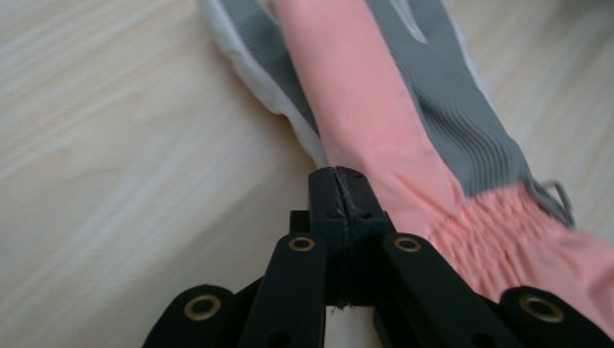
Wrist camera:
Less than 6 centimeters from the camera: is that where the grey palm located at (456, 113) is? No.
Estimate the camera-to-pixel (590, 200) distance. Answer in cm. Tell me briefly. The range from the camera to pixel (590, 200) is 16.2 centimeters.
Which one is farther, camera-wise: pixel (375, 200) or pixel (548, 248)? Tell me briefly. Of pixel (375, 200) and pixel (548, 248), the one sitting further away is pixel (548, 248).
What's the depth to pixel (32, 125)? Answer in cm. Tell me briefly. The estimated depth of pixel (32, 125) from the camera is 13.2 centimeters.
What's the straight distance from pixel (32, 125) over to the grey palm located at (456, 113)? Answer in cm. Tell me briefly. distance from pixel (32, 125) to the grey palm located at (456, 113) is roughly 19.2 centimeters
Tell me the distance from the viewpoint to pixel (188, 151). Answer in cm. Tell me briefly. In this image, the depth of pixel (188, 151) is roughly 13.8 centimeters.
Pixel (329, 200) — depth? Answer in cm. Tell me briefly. Looking through the camera, pixel (329, 200) is about 8.7 centimeters away.
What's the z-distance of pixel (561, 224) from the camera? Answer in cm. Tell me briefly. Pixel (561, 224) appears at a camera distance of 14.8 centimeters.
